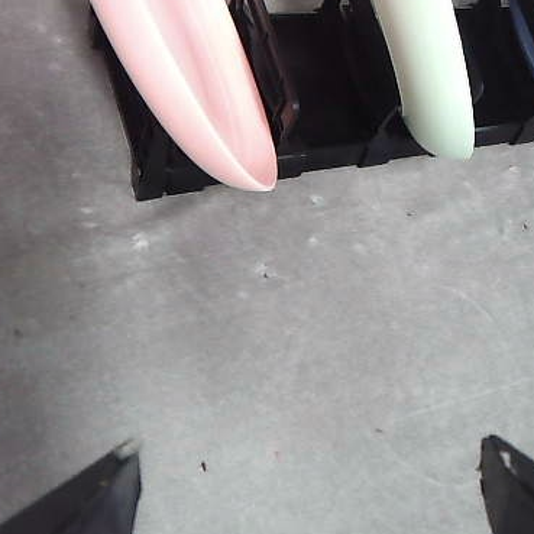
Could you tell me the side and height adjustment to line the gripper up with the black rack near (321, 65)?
6 millimeters to the right, then 65 millimeters up
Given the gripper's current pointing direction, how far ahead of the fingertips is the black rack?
roughly 391 millimeters
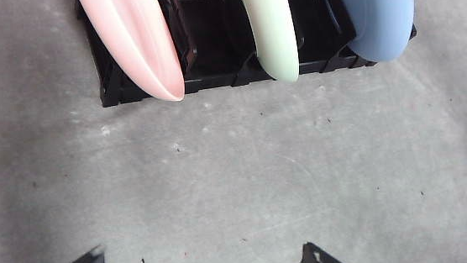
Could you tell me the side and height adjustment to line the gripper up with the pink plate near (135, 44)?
52 millimeters to the left, then 56 millimeters up
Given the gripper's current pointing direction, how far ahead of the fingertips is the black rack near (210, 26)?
roughly 391 millimeters
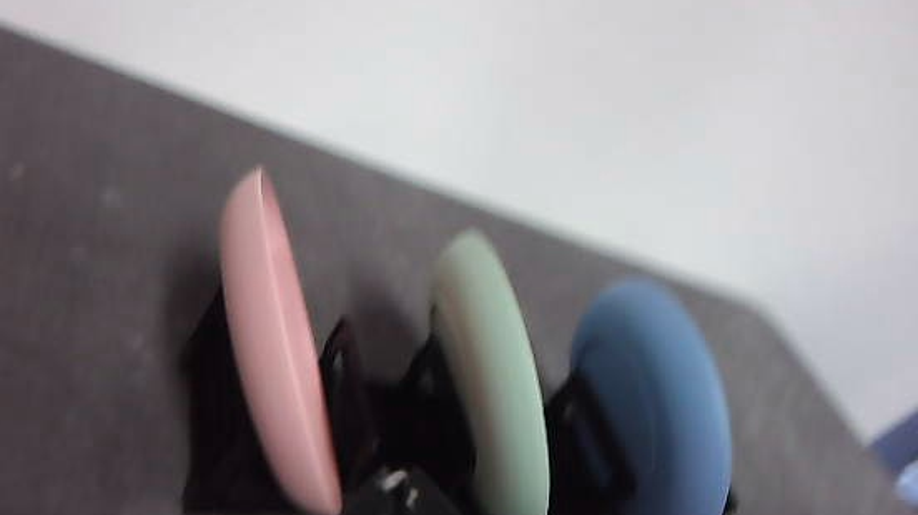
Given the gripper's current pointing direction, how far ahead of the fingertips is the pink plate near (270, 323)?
roughly 206 millimeters
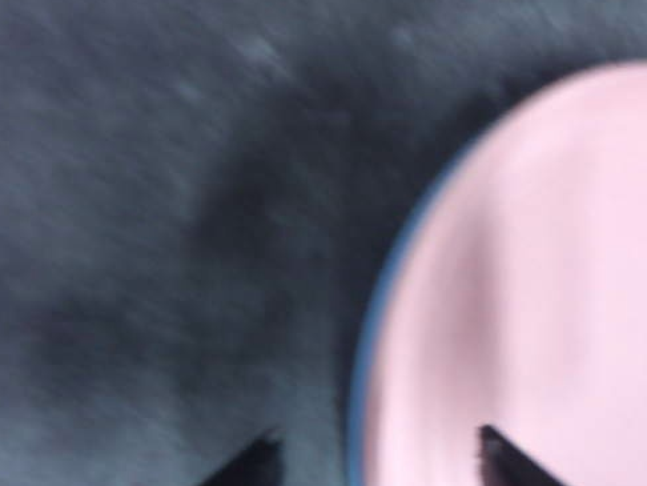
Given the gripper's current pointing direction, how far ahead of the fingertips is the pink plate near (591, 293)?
roughly 82 millimeters
